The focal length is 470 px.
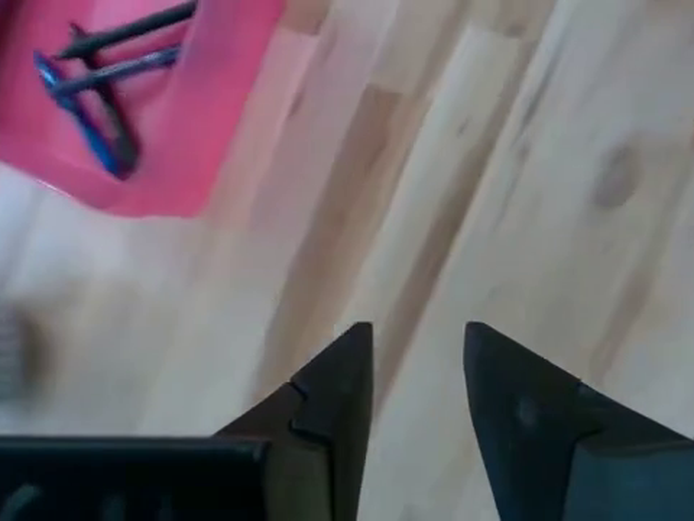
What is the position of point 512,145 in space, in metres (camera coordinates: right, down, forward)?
(0.091, -0.063, 0.252)

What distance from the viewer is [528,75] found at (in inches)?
9.91

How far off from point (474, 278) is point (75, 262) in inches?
11.61

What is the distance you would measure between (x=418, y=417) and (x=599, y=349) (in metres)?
0.103

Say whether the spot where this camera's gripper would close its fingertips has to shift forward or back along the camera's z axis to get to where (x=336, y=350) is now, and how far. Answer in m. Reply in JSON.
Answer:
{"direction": "back", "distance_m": 0.020}

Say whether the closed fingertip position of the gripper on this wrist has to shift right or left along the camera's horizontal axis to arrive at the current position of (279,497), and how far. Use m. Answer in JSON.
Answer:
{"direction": "left", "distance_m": 0.024}

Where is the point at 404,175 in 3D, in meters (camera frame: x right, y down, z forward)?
(0.034, -0.050, 0.274)

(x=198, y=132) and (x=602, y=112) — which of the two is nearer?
(x=602, y=112)

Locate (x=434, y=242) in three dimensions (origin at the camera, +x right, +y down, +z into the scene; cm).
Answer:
(5.0, -1.0, 26.4)

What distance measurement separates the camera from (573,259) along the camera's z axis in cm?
23.6

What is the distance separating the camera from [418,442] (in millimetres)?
260

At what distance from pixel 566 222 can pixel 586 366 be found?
0.248 feet

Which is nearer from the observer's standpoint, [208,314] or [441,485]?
[441,485]

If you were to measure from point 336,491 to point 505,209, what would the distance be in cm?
21.9

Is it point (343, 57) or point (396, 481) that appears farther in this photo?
point (343, 57)

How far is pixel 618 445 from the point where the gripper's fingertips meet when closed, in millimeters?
56

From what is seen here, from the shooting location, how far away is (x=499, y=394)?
80mm

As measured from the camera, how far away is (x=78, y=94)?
37.2 centimetres

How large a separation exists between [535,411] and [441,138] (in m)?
0.223

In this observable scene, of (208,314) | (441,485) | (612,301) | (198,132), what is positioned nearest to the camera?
(612,301)

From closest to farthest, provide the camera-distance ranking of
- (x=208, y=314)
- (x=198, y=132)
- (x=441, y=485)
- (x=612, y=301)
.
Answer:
(x=612, y=301)
(x=441, y=485)
(x=198, y=132)
(x=208, y=314)

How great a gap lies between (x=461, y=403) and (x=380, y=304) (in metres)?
0.071

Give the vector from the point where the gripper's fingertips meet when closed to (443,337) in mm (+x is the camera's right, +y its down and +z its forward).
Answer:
(35, 23, 150)

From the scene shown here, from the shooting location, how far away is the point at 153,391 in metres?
0.331

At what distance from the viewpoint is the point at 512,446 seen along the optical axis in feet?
0.247

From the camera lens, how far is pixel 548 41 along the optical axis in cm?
24.9

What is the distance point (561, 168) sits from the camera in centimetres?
24.1
